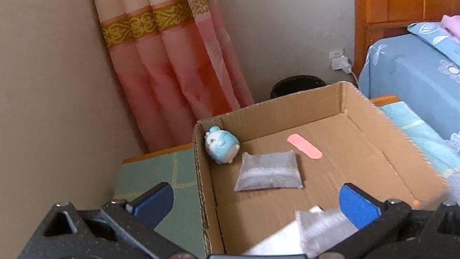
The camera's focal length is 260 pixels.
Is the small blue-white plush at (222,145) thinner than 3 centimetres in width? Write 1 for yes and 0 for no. 0
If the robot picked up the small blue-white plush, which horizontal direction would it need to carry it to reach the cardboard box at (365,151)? Right
